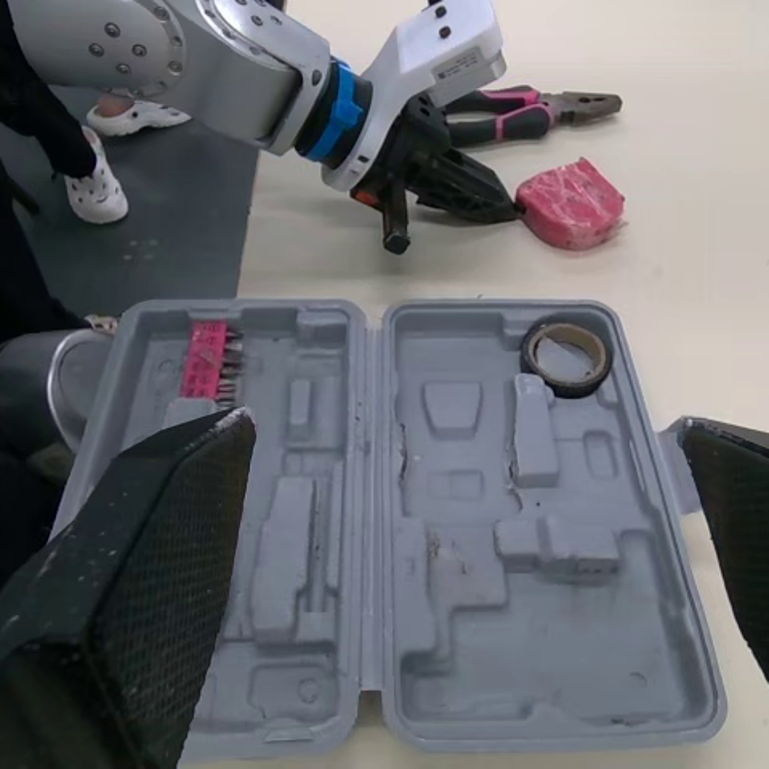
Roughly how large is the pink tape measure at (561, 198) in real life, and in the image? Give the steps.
Real span ≈ 5.8 cm
Edges: (537, 174), (604, 240)
Span in the image = √((604 - 537)² + (240 - 174)²) = 94 px
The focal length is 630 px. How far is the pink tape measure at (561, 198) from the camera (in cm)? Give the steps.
Depth = focal length · real span / span in the image = 630 · 5.8 / 94 = 38.9 cm
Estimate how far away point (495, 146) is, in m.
0.427
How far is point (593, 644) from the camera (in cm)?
23.8
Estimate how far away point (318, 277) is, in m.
0.351
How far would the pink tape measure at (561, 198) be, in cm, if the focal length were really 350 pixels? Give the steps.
Depth = focal length · real span / span in the image = 350 · 5.8 / 94 = 21.6 cm
